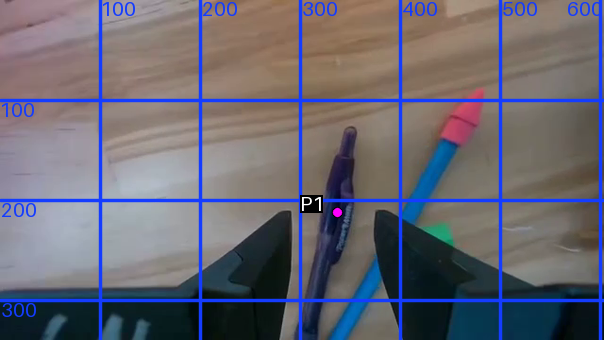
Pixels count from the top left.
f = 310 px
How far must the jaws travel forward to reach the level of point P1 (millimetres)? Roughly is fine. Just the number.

30

